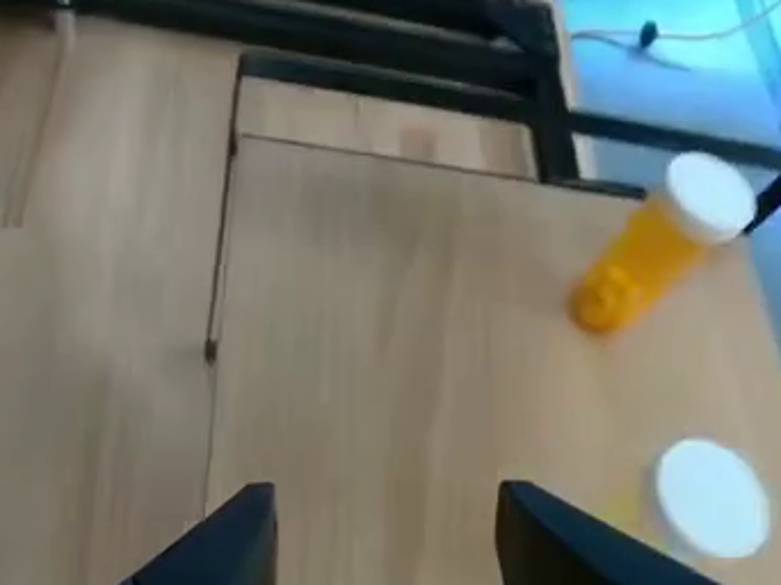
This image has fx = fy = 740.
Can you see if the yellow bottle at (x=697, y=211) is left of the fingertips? no
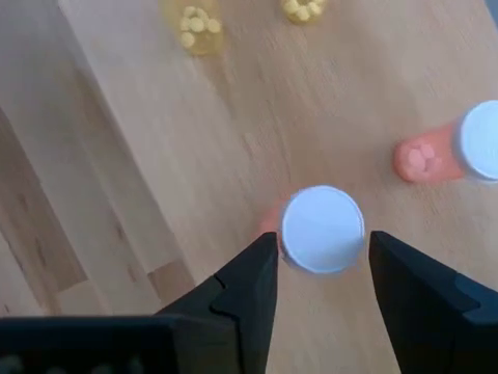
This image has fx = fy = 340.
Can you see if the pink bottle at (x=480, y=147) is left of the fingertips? no
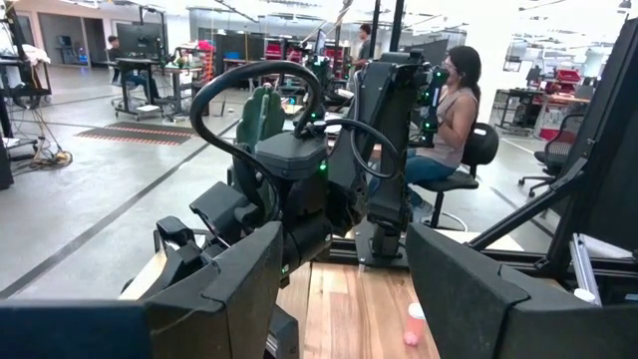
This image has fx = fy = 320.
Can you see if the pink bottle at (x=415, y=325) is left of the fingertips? no
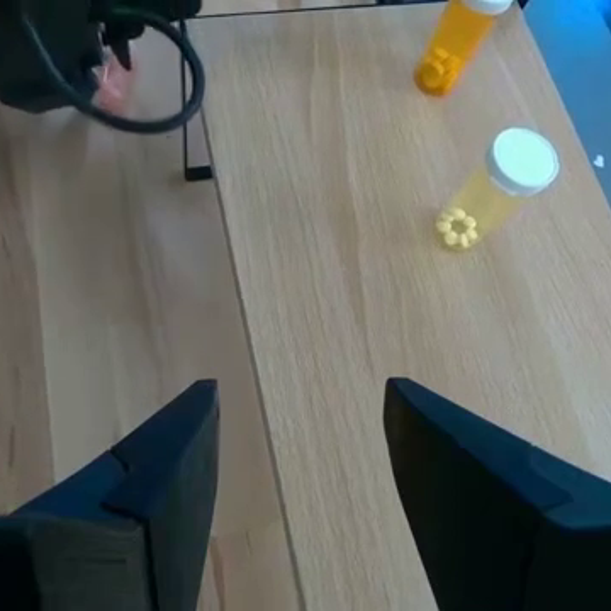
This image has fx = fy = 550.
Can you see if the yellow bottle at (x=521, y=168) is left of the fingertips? no
